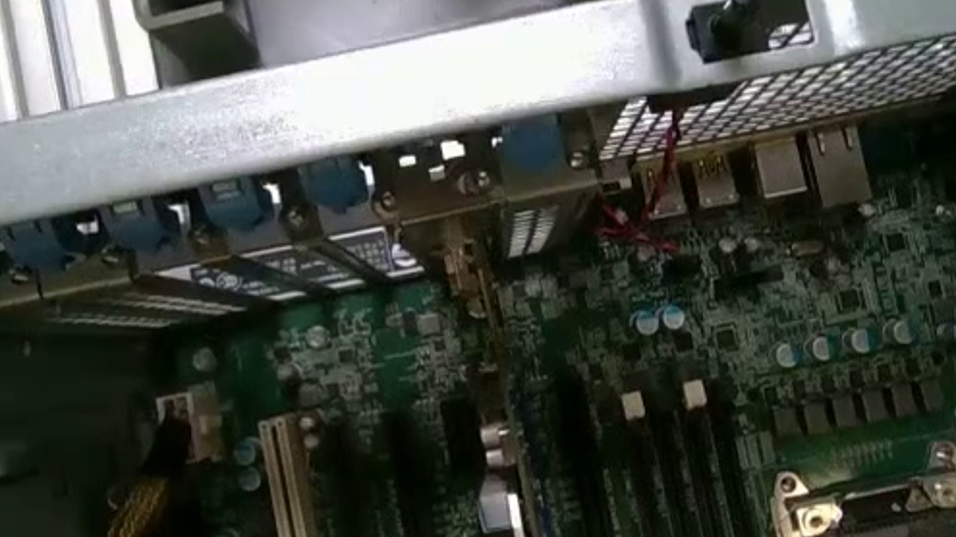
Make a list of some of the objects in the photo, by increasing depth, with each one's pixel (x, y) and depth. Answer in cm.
- blue plastic clip: [234, 205]; 15.1 cm
- blue plastic clip: [149, 225]; 15.1 cm
- red wire: [620, 228]; 26.4 cm

